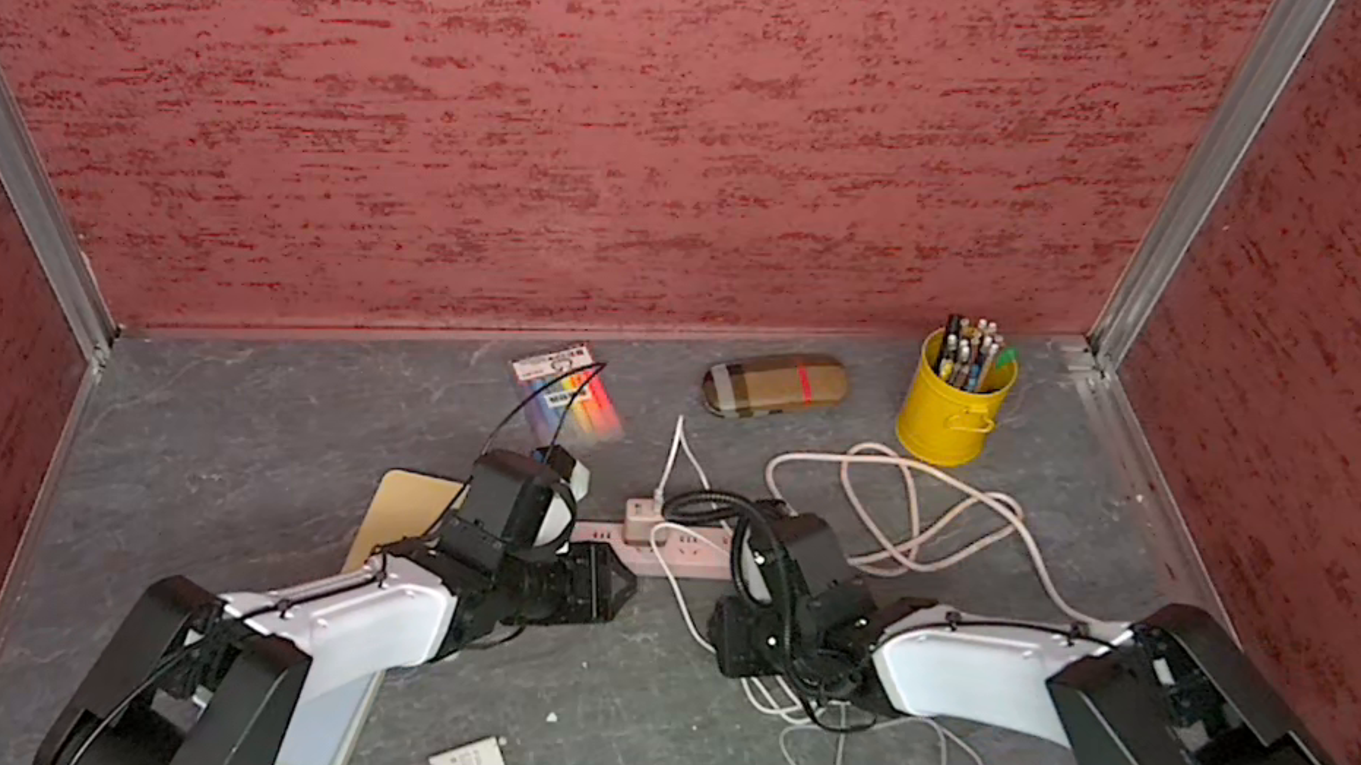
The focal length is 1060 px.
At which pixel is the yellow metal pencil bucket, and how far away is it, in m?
(942, 421), 1.070 m
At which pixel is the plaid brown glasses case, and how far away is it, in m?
(730, 388), 1.143 m
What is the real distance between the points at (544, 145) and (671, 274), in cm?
22.4
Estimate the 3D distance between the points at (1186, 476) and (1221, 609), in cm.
14.9
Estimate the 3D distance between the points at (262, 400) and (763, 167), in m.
0.595
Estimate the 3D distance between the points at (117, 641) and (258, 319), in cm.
78.8
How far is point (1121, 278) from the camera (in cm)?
120.2
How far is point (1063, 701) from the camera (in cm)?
52.0
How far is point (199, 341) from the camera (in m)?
1.222
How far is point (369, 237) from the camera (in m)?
1.160
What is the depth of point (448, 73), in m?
1.000
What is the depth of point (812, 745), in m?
0.923
